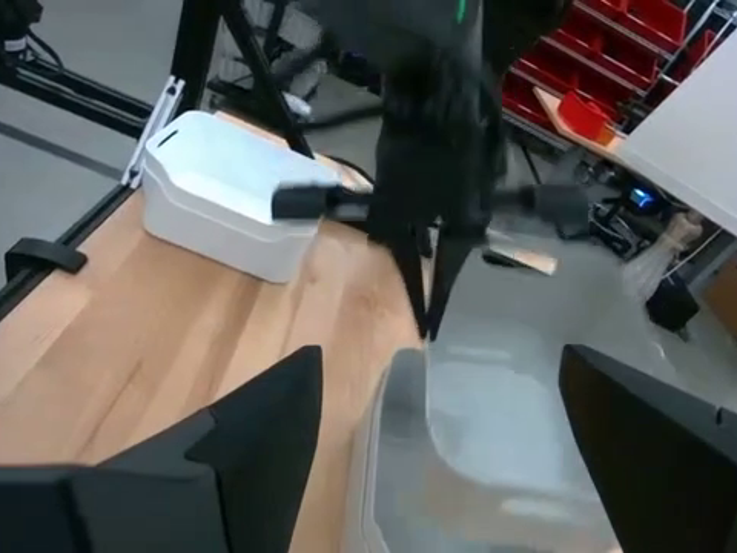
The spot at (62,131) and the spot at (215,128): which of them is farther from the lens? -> The spot at (62,131).
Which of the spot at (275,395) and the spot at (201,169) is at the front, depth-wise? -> The spot at (275,395).
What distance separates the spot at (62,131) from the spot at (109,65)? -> 799 mm.
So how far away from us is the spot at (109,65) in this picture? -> 2502 mm.
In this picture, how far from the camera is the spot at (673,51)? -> 3821 mm.
